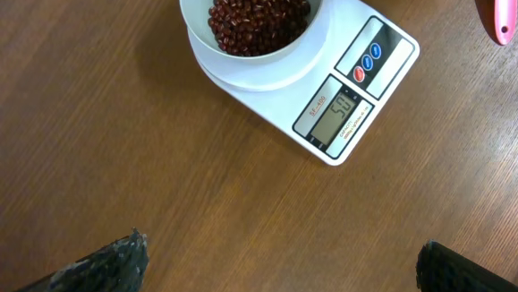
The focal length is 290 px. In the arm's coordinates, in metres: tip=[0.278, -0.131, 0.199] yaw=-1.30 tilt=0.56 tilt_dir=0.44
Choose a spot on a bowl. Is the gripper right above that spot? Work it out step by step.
Bowl: at (199, 16)
Spot straight below the gripper: (306, 203)
Offset right in the image ≈ -0.095 m
Offset up in the image ≈ 0.171 m
Image right, in the arm's axes = (cos(yaw), sin(yaw)) = (cos(-1.30), sin(-1.30)) = (0.267, -0.964)
Image up, in the arm's axes = (-sin(yaw), cos(yaw)) = (0.964, 0.267)
Move = offset right * image right + offset up * image up = -0.095 * (0.267, -0.964) + 0.171 * (0.964, 0.267) = (0.139, 0.137) m
New position = tip + move = (0.278, -0.131) + (0.139, 0.137) = (0.417, 0.006) m
Distance to move = sqrt(0.139^2 + 0.137^2) = 0.195 m
Lined up (within 0.02 m)? 0.195 >= 0.02, so no
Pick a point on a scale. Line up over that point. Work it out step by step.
Scale: at (318, 91)
Spot straight below the gripper: (306, 203)
Offset right in the image ≈ 0.012 m
Offset up in the image ≈ 0.112 m
Image right, in the arm's axes = (cos(yaw), sin(yaw)) = (cos(-1.30), sin(-1.30)) = (0.267, -0.964)
Image up, in the arm's axes = (-sin(yaw), cos(yaw)) = (0.964, 0.267)
Move = offset right * image right + offset up * image up = 0.012 * (0.267, -0.964) + 0.112 * (0.964, 0.267) = (0.111, 0.018) m
New position = tip + move = (0.278, -0.131) + (0.111, 0.018) = (0.389, -0.113) m
Distance to move = sqrt(0.111^2 + 0.018^2) = 0.112 m
Lined up before moving (within 0.02 m)? 0.112 >= 0.02, so no
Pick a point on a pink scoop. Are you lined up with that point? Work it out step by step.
Pink scoop: at (505, 38)
Spot straight below the gripper: (306, 203)
Offset right in the image ≈ 0.207 m
Offset up in the image ≈ 0.175 m
Image right, in the arm's axes = (cos(yaw), sin(yaw)) = (cos(-1.30), sin(-1.30)) = (0.267, -0.964)
Image up, in the arm's axes = (-sin(yaw), cos(yaw)) = (0.964, 0.267)
Move = offset right * image right + offset up * image up = 0.207 * (0.267, -0.964) + 0.175 * (0.964, 0.267) = (0.224, -0.153) m
New position = tip + move = (0.278, -0.131) + (0.224, -0.153) = (0.502, -0.284) m
Distance to move = sqrt(0.224^2 + (-0.153)^2) = 0.271 m
Lined up (within 0.02 m)? 0.271 >= 0.02, so no
